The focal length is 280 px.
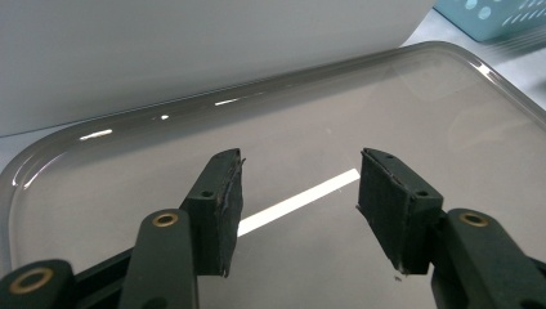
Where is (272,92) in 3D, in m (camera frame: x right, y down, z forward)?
(-0.001, -0.037, 0.167)

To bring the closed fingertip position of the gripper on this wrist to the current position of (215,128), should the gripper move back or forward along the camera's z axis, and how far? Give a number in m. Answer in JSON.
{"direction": "forward", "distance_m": 0.032}

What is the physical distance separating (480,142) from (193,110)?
7.09 inches

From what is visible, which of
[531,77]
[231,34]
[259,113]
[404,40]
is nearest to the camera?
[231,34]

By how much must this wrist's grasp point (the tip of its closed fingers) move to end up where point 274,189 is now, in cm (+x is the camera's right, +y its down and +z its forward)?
(-0.9, 0.9, 1.9)

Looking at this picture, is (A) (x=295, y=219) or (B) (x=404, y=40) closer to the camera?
(A) (x=295, y=219)

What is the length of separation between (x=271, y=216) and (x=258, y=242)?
0.043ft

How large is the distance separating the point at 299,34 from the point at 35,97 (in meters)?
0.122

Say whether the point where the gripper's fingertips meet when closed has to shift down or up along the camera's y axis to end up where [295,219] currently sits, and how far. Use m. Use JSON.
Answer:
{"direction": "down", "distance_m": 0.022}

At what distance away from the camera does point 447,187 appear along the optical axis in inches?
6.06

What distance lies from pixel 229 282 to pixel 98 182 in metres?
0.070

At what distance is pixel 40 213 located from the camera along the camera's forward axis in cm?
10.8

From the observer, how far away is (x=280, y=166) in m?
0.140

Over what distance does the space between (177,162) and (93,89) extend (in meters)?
0.047

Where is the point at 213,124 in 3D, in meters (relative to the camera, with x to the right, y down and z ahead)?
(-0.032, -0.016, 0.146)

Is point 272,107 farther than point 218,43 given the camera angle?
Yes

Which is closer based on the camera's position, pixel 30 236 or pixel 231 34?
pixel 30 236

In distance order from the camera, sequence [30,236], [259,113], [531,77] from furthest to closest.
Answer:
[531,77] > [259,113] > [30,236]

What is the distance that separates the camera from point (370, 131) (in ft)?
0.544

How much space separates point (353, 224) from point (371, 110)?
80mm

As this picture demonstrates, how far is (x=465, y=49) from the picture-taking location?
0.789 feet

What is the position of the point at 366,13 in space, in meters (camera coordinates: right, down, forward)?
(0.053, -0.081, 0.160)

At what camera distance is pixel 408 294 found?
0.387ft

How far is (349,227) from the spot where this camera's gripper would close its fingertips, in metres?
0.040

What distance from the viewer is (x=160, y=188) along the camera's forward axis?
0.401ft

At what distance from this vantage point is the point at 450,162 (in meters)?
0.164

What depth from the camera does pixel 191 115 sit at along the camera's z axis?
0.480 ft
